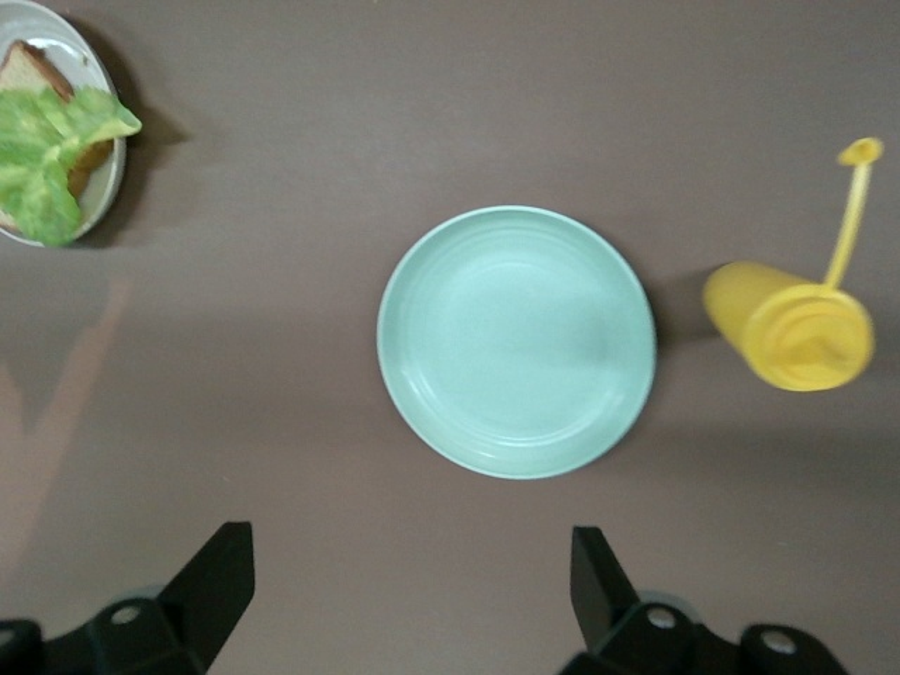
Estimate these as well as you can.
**Question:** Which way should the camera turn, left or right, for the lettuce near (45, 130) to leave the frame before whatever is at the centre of the current view does? Return JSON.
**Answer:** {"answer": "right"}

**Question:** Counting pixel columns from the left edge, does the lettuce near (45, 130) come before the middle column? Return JSON.
**Answer:** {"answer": "yes"}

